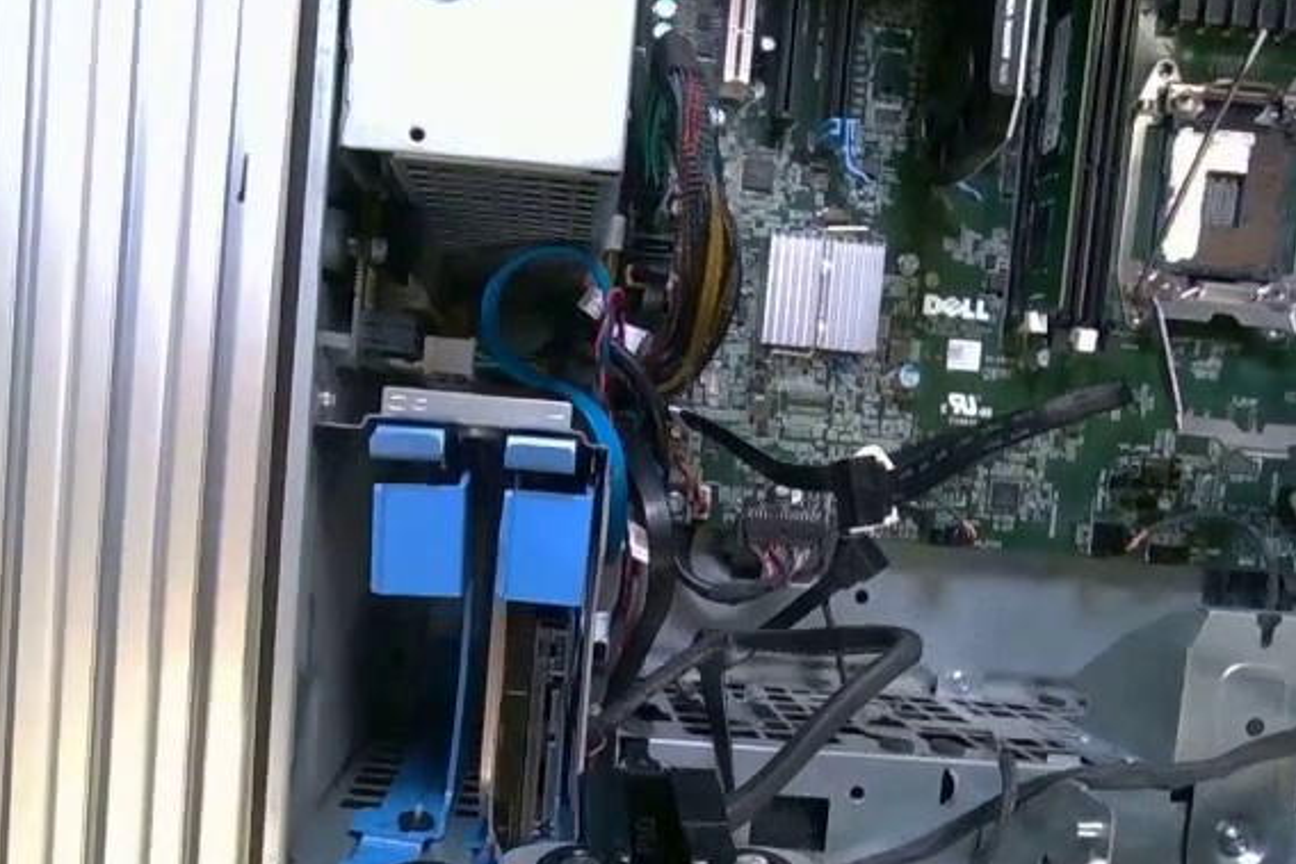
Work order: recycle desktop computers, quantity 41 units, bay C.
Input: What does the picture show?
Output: It shows the inside of an opened desktop computer, with a circuit board, cables and blue drive brackets.
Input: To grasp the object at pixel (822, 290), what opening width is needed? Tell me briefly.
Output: Around 4.2 centimeters across.
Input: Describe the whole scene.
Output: An opened computer case holds a green circuit board on the right, with a silver heatsink and an exposed processor socket. A metal power supply box sits at the top, with bundles of cables running down from it past blue drive brackets. A ridged, shiny metal surface fills the left side.
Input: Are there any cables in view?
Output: Yes, several cables run through the case.
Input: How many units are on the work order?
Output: 41 units
